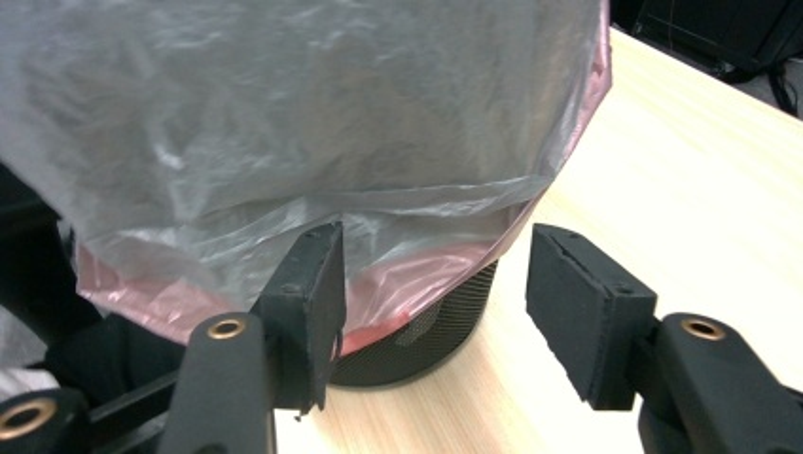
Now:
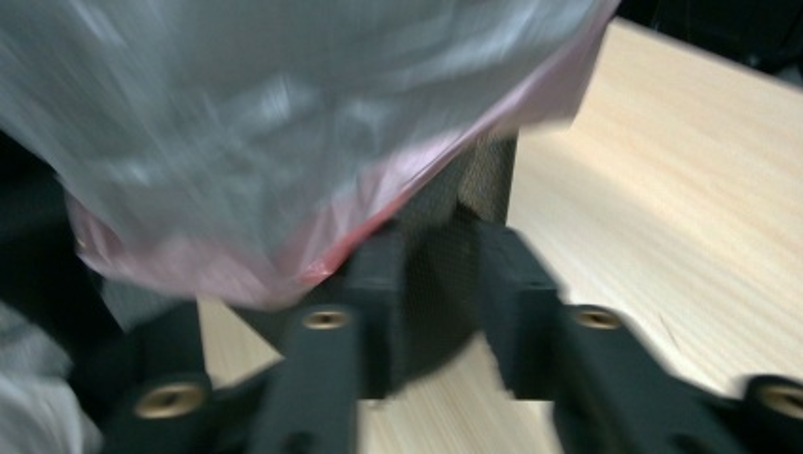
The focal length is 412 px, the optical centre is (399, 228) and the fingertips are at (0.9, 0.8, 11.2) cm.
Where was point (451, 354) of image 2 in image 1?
[446, 354]
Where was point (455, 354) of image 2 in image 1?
[449, 354]
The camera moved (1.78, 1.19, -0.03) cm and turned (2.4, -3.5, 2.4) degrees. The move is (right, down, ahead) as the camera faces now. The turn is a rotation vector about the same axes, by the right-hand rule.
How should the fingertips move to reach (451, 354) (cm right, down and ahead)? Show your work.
In image 1: (446, 354)
Lens distortion: small
Without the rotation = (446, 354) rotated by (-2.4, 3.5, -2.4) degrees = (478, 372)
Disparity in x = 478 - 451 = 27 px
Pixels from centre = 478 - 399 = 79 px
Depth = (focal length × move right - pixels from centre × move ahead) / disparity = (412 × 1.78 - 79 × (-0.03)) / 27 = (733.36 - (-2.37)) / 27 = 735.73 / 27 = 27.2 cm
Right of the camera = (x - centre x) × depth / focal length = (451 - 399) × 27.2 / 412 = 3.4 cm
Down from the camera = (y - centre y) × depth / focal length = (354 - 228) × 27.2 / 412 = 8.3 cm
Offset = (right, down, depth) - fingertips = (3.4, 8.3, 27.2) - (0.9, 0.8, 11.2) = (2.5, 7.5, 16.0) cm
Would closing now pinch that exact spot? no
